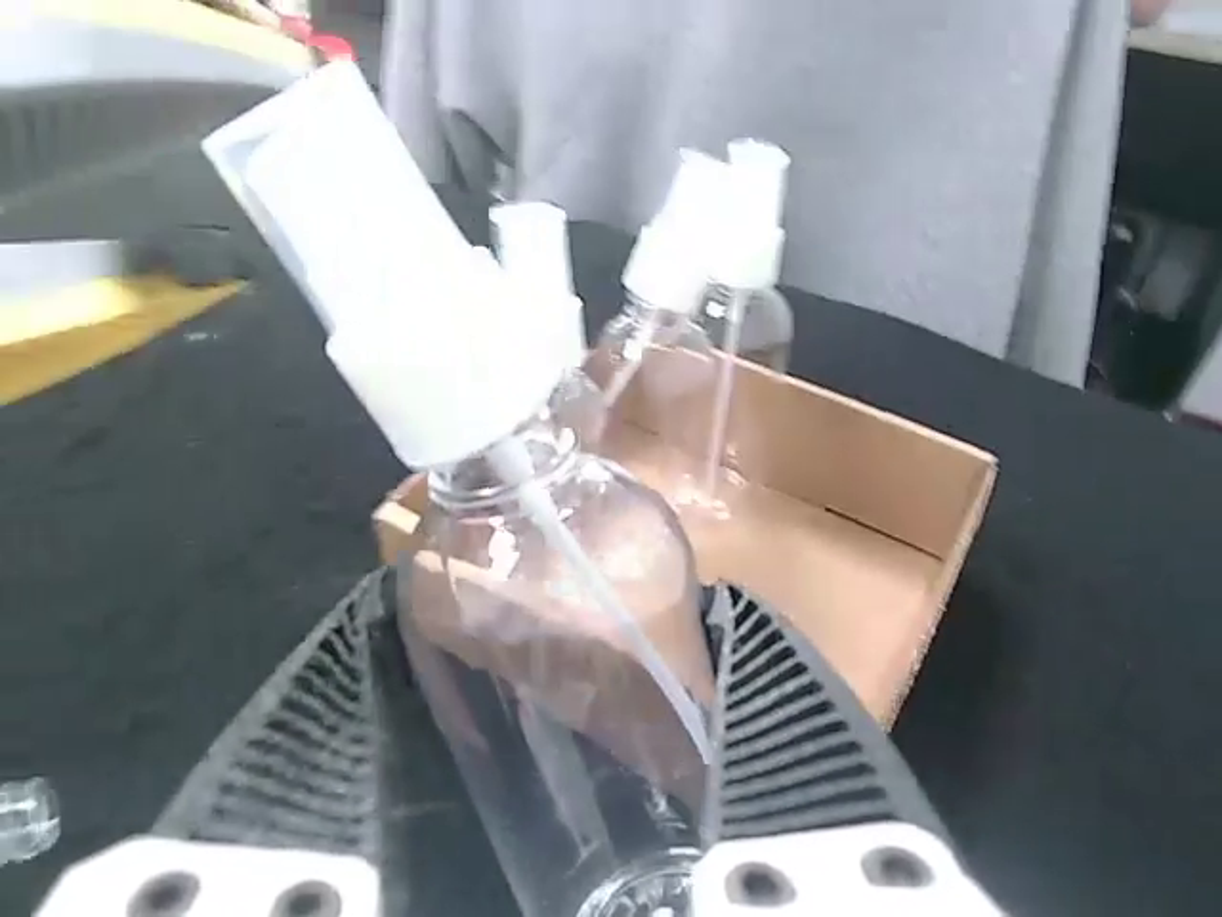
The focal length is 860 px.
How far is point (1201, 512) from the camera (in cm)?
34.2
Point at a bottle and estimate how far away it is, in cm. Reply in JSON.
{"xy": [548, 616], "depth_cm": 10.9}
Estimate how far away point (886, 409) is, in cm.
39.5
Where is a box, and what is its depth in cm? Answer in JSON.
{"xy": [860, 514], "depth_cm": 34.1}
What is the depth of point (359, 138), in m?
0.087
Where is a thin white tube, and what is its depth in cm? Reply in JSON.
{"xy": [510, 459], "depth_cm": 10.3}
